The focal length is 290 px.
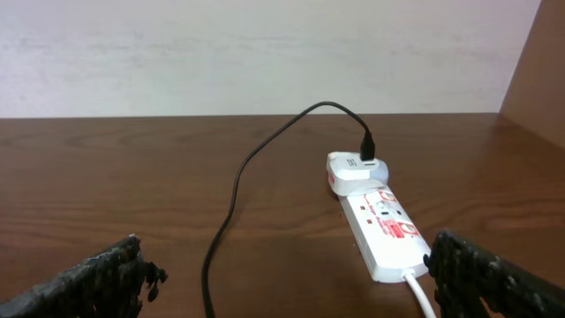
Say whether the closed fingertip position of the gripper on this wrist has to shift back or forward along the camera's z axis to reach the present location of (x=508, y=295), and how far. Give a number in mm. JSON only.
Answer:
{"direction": "back", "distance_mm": 33}

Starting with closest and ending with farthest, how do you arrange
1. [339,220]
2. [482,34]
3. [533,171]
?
[339,220] < [533,171] < [482,34]

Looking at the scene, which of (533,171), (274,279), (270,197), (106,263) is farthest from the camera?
(533,171)

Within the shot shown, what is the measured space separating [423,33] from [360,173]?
0.396 m

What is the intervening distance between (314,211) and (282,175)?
0.291 ft

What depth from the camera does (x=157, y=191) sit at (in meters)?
0.395

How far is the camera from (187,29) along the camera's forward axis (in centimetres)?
53.1

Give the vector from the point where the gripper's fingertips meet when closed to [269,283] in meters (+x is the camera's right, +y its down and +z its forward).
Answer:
(-0.010, 0.087, 0.180)

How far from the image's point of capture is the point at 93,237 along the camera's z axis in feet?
1.054

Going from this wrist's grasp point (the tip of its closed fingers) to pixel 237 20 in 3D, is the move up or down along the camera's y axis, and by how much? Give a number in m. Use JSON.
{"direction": "up", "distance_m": 0.289}

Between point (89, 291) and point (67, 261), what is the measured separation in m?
0.289

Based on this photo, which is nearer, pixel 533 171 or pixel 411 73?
pixel 533 171

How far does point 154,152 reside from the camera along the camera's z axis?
0.485 metres

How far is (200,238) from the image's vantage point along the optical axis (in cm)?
32.2

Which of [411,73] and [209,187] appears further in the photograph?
[411,73]

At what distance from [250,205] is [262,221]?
33mm

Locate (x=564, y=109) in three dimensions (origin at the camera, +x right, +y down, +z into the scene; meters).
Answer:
(0.509, -0.085, 0.508)

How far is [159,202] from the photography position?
373 mm

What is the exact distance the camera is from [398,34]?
564 mm

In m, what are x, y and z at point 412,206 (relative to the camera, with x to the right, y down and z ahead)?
(0.175, 0.064, 0.376)

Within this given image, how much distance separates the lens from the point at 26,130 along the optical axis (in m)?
0.547

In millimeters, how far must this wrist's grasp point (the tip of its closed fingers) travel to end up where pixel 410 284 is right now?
225

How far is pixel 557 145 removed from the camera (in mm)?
519

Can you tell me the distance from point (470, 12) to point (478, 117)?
0.726ft

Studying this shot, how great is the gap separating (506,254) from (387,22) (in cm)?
44.2

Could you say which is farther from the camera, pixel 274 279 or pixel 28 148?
pixel 28 148

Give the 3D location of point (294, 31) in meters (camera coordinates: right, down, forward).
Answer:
(0.028, -0.242, 0.548)
